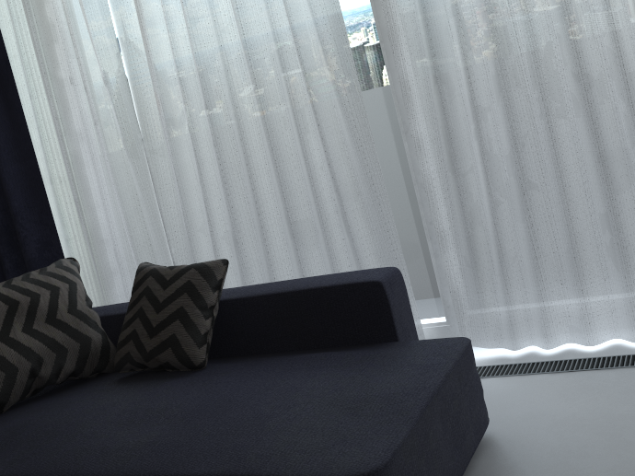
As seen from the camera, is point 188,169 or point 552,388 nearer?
point 552,388

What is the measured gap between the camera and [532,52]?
2810mm

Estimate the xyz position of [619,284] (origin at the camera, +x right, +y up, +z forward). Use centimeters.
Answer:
(107, -16, 290)

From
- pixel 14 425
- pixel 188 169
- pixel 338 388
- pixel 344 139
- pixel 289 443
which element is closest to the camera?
pixel 289 443

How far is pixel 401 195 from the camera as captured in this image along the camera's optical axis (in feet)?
11.0

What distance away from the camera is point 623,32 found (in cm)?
268

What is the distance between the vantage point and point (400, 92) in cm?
320

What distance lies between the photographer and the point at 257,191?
11.5 feet

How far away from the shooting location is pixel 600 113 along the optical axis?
2762 millimetres

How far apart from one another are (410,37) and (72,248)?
2025 millimetres

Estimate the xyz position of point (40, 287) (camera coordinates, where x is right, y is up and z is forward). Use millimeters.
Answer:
(-1016, -177, 3051)

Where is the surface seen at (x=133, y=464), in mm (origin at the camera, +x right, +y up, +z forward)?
(-466, -569, 2170)

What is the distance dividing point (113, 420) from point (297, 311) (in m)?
0.68

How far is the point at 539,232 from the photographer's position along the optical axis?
2964mm

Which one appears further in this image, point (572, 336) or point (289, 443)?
point (572, 336)

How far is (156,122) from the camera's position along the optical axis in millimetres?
3677

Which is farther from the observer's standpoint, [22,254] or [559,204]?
[22,254]

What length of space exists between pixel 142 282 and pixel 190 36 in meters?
1.10

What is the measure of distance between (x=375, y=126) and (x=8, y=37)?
1.92 m

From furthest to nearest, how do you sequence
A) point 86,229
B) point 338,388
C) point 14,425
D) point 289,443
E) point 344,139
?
point 86,229
point 344,139
point 14,425
point 338,388
point 289,443

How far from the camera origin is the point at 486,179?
118 inches

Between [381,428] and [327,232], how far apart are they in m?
1.44

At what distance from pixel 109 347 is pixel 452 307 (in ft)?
4.38
